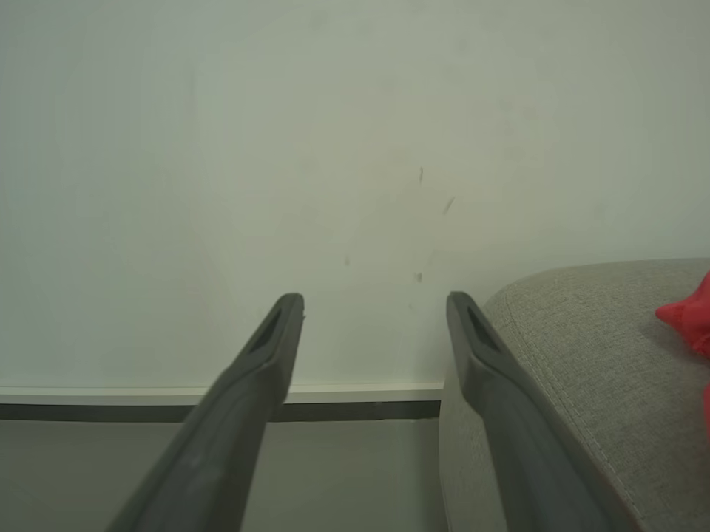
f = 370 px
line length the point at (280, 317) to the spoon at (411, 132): Spoon not found.
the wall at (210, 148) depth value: 15.8 inches.
